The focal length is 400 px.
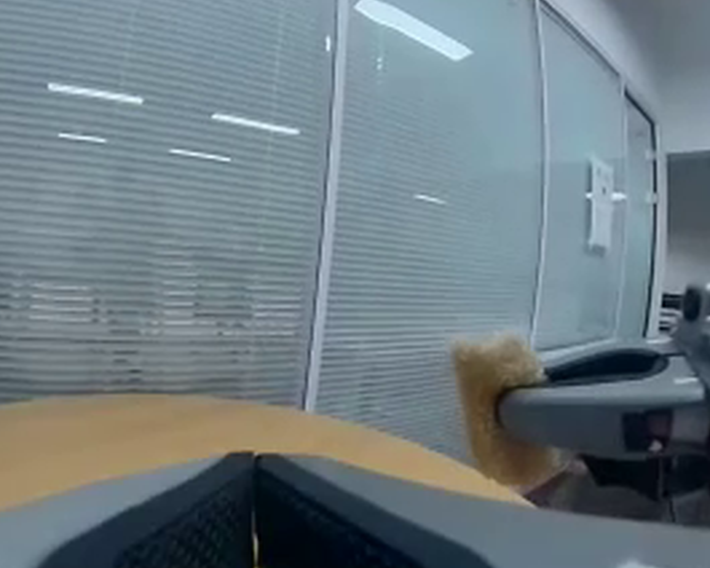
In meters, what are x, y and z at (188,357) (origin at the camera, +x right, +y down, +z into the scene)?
(-0.384, 0.180, 0.892)

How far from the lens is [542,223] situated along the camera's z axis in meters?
1.783

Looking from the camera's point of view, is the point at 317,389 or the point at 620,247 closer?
the point at 317,389

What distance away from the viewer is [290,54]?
0.967 meters

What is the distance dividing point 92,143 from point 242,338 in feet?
1.910

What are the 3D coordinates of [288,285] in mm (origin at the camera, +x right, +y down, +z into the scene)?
(-170, 4, 1033)

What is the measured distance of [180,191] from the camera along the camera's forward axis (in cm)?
83.8

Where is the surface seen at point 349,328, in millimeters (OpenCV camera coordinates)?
(-13, 126, 1163)

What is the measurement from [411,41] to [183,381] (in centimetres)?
123.4

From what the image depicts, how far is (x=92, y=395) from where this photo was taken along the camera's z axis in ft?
2.444

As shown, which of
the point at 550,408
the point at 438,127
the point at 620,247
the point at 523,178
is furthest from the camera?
the point at 620,247

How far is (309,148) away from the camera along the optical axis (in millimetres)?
1029

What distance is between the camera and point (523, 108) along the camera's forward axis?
1643 millimetres

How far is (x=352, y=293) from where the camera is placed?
115.5 cm

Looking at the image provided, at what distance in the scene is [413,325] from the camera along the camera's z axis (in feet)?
4.343

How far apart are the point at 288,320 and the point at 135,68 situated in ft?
2.375

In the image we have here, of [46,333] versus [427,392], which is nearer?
[46,333]

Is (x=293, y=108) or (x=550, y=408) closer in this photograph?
(x=550, y=408)

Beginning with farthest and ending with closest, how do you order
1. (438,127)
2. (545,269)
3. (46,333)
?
(545,269)
(438,127)
(46,333)

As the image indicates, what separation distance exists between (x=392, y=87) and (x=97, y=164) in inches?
34.75

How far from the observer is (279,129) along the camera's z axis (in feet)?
3.185

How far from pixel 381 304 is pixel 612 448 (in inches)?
41.11

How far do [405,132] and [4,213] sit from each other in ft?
3.648
